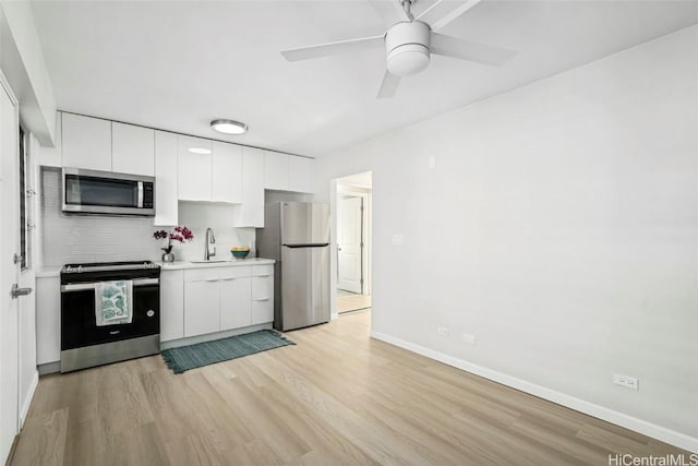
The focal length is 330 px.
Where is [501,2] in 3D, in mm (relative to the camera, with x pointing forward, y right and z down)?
(1708, 793, -1199)

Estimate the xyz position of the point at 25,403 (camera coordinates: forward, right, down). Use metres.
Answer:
(2.32, -2.29, 1.20)

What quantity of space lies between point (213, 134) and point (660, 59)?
4005mm

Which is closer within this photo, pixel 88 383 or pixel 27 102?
pixel 27 102

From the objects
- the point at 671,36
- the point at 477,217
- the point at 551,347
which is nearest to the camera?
the point at 671,36

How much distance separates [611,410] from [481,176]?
1.95 meters

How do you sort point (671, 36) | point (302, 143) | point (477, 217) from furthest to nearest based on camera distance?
point (302, 143) > point (477, 217) > point (671, 36)

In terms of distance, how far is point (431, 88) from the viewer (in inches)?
107

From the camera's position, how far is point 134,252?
12.3 ft

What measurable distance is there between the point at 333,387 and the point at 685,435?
2.25 metres

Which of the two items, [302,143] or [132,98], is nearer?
[132,98]

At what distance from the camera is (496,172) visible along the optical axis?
284 centimetres

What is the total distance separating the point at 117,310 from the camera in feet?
10.3

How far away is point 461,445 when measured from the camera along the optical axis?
1.97 m

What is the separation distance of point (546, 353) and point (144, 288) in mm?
3686

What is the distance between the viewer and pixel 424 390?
8.73 feet

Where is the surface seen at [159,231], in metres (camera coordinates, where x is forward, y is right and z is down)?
(3.81, -2.20, -0.01)

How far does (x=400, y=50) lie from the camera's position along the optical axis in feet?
5.20

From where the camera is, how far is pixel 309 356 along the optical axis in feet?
11.1

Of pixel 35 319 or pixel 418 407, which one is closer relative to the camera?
pixel 418 407

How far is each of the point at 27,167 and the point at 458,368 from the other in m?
4.17

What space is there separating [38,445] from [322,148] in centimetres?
386

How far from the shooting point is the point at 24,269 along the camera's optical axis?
8.28 feet
